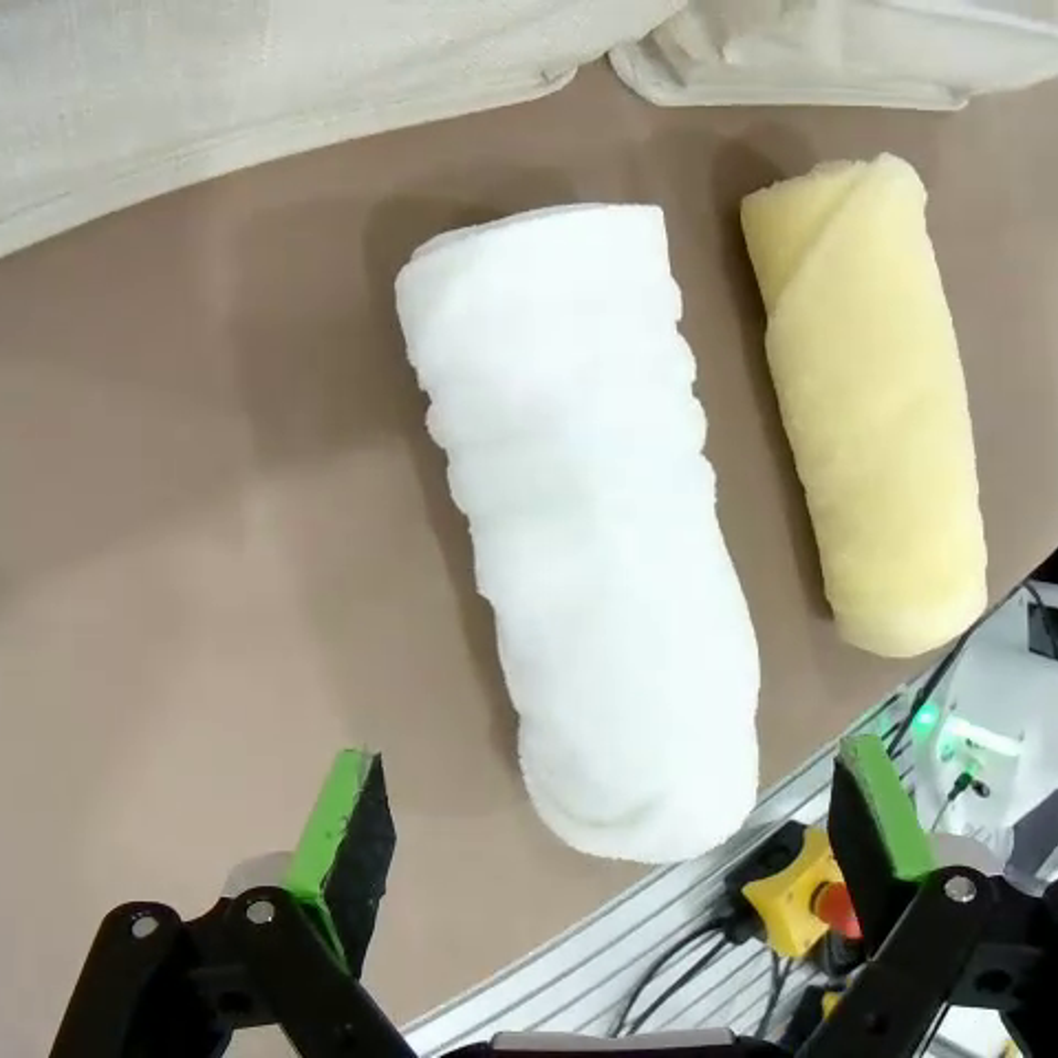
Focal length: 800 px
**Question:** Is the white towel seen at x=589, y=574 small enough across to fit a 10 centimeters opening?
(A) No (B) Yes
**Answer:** (B) Yes

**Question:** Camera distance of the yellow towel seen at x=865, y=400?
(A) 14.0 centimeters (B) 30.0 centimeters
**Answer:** (B) 30.0 centimeters

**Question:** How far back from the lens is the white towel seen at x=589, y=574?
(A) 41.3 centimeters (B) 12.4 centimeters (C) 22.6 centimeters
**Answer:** (C) 22.6 centimeters

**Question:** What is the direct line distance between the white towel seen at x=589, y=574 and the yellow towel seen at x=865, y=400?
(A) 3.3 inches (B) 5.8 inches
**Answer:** (B) 5.8 inches

